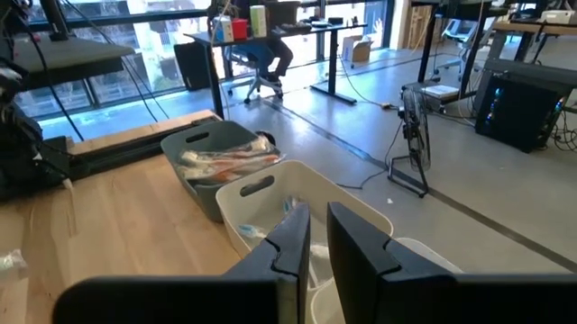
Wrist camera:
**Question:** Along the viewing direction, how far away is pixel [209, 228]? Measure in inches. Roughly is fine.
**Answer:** 17 in

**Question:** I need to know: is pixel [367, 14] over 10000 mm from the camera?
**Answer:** no

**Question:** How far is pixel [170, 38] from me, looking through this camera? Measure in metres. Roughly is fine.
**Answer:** 3.30 m

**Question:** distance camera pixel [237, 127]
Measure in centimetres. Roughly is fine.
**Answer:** 57 cm

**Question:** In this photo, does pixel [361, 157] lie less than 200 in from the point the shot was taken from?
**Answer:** yes

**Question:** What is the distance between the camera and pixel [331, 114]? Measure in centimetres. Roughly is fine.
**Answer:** 292 cm

